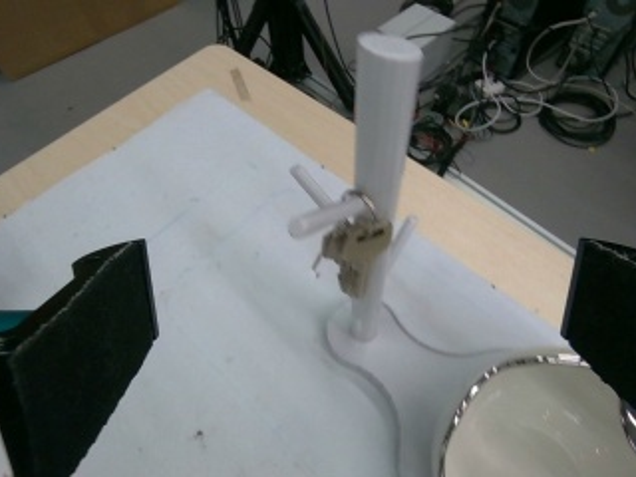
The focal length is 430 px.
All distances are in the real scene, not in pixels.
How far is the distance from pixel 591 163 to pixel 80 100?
5.564 ft

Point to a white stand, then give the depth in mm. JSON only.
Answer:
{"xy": [384, 128], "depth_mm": 146}

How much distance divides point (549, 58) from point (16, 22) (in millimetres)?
1875

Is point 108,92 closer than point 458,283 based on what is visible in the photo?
No

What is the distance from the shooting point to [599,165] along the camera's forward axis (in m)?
1.280

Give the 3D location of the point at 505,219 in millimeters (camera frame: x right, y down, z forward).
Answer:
(176, -18, 407)

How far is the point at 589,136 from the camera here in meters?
1.325

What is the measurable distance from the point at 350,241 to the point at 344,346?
6.58 inches

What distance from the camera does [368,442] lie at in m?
0.308

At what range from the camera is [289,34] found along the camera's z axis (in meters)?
1.363

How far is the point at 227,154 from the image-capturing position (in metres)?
0.463

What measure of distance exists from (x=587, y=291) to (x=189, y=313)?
330 mm

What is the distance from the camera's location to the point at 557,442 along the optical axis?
0.929ft

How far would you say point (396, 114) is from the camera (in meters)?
0.141

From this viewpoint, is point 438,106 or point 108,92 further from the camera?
point 108,92

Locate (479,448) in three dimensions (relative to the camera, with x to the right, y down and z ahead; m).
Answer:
(0.106, 0.137, 0.283)

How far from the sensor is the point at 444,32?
1.402 metres

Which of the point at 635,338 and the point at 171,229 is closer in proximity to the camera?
the point at 635,338
